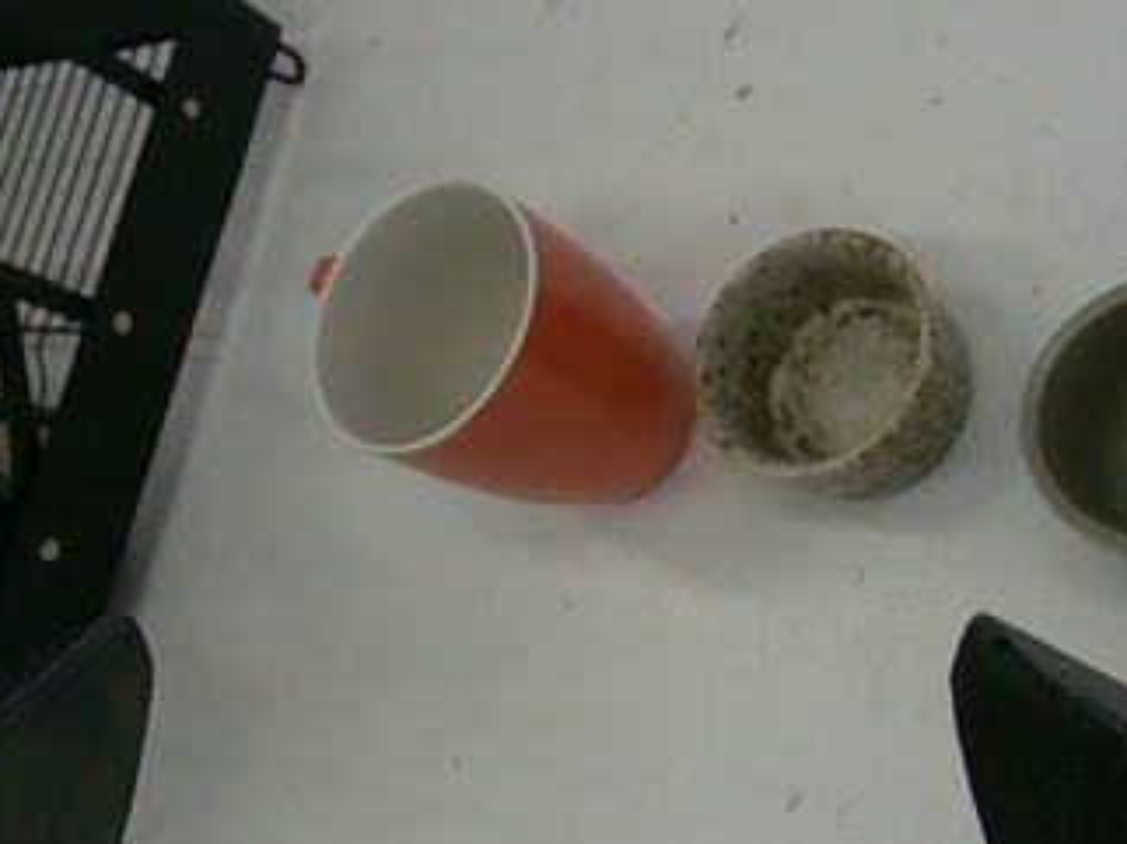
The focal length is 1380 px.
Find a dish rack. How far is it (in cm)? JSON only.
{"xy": [19, 208], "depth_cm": 71.2}
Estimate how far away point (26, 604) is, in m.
0.53
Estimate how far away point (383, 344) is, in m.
0.41
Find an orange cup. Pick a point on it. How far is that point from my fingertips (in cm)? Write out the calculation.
Where the fingertips would meet: at (543, 607), depth ≈ 14.9 cm
Orange cup: at (554, 365), depth ≈ 36.5 cm
Ahead = object depth - fingertip depth = 36.5 - 14.9 = 21.6 cm
Right of the fingertips ≈ 0.1 cm
Down from the fingertips ≈ -3.8 cm
Total distance = √(ahead² + right² + down²) = √(21.6² + 0.1² + (-3.8)²) = 21.9 cm
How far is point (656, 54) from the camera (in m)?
0.49
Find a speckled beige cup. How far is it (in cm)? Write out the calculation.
Pixel: (834, 365)
Edge pixels: (716, 305), (960, 427)
Apparent size = √((960 - 716)² + (427 - 305)²) = 273 px
Physical size ≈ 7.6 cm
Distance from the camera = focal length · physical size / apparent size = 1380 · 7.6 / 273 = 38.4 cm
